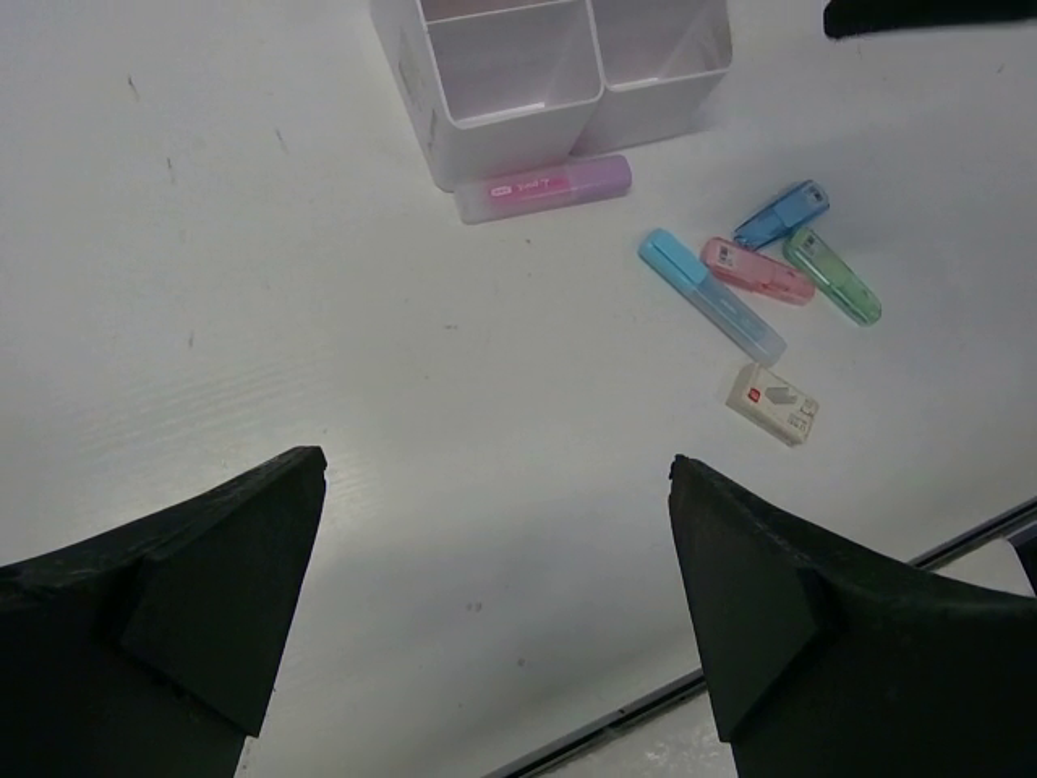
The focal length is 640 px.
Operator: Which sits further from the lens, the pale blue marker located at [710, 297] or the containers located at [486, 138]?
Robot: The pale blue marker.
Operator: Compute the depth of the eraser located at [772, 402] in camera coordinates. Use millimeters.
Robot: 404 millimeters.
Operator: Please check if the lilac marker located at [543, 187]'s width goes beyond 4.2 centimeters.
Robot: No.
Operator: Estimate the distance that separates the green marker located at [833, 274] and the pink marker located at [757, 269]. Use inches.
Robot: 2.4 inches.
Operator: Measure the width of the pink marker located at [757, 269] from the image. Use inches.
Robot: 1.1 inches.
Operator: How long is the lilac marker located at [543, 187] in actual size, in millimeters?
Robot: 116 millimeters.
